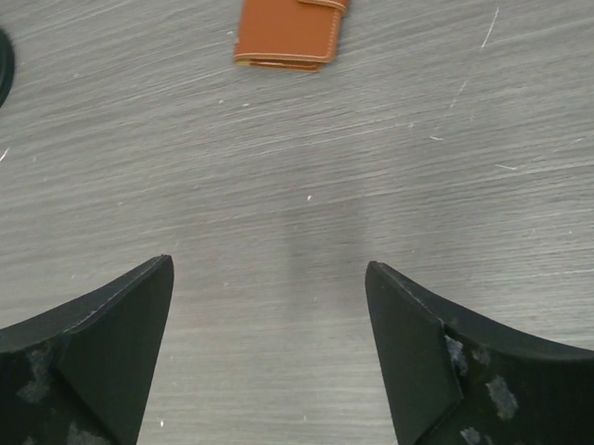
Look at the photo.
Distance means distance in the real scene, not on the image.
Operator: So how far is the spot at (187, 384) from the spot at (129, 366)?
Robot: about 0.22 m
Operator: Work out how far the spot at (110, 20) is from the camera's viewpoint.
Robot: about 0.36 m
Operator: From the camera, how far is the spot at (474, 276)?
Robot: about 0.27 m
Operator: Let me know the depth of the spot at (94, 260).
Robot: about 0.34 m
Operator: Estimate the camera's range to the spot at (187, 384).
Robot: about 0.31 m
